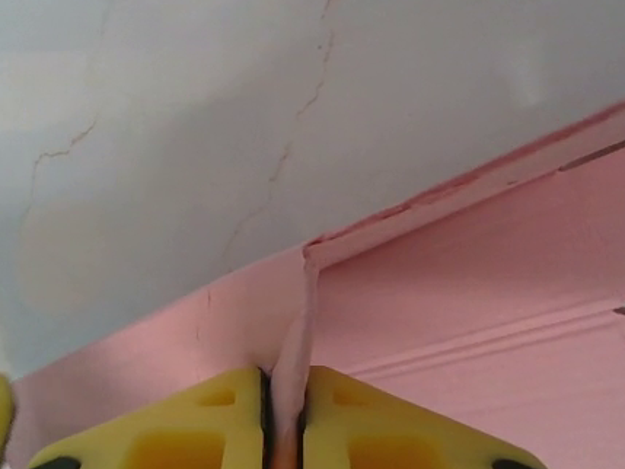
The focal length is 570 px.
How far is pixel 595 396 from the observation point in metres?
0.163

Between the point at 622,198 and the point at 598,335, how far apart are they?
38mm

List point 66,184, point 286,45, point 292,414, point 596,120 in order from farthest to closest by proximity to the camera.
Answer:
point 66,184 > point 286,45 > point 596,120 > point 292,414

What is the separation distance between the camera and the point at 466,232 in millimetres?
172

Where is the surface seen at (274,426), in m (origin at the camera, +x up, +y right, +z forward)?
(-0.026, -0.005, 0.078)

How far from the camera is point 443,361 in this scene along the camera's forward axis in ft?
0.621

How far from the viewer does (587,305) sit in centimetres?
15.7

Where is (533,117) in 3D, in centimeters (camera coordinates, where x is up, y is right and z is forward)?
(3.1, 5.8, 15.2)

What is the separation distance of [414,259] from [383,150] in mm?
36

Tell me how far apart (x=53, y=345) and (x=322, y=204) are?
10.02 inches

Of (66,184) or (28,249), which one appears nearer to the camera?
(66,184)

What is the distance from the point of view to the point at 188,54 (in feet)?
0.730

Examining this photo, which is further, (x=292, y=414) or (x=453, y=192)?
(x=453, y=192)

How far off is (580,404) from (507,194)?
0.061 meters

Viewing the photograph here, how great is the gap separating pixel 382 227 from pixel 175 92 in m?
0.107

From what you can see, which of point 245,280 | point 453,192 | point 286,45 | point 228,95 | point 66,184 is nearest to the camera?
point 453,192

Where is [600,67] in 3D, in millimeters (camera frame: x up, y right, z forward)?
(40, 70, 139)

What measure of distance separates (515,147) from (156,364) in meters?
0.211

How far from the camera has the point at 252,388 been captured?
0.083 metres

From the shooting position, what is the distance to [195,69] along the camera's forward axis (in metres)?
0.222

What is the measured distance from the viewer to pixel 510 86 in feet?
0.503

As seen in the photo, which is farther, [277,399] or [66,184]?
[66,184]

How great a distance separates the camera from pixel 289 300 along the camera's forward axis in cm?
22.3
